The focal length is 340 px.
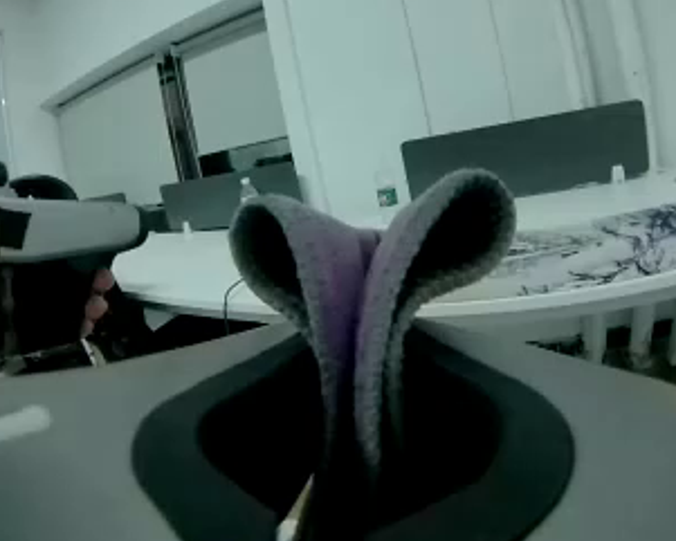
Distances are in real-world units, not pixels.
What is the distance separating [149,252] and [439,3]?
1525mm

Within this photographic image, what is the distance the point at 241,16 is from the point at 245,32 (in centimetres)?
8.2

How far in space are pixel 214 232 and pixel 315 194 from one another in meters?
0.51

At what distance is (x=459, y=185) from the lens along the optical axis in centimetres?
8.0

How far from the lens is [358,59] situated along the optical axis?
1075 mm

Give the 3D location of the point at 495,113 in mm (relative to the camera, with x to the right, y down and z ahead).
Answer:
(549, -515, 1004)

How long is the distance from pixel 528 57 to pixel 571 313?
88.5 cm

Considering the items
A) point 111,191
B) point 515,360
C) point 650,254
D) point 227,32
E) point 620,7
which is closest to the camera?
point 515,360

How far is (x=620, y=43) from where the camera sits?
693mm

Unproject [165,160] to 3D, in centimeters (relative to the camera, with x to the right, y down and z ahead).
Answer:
(-102.2, -58.2, 180.7)

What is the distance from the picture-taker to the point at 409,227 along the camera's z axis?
0.258 feet

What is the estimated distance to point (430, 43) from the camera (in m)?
0.96

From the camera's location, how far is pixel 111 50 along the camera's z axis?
4.848 feet

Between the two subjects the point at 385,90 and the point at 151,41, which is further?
the point at 151,41

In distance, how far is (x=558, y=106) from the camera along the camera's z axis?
918 millimetres

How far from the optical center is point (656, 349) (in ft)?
3.56

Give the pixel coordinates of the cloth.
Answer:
(367, 283)

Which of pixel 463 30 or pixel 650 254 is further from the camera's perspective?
pixel 463 30
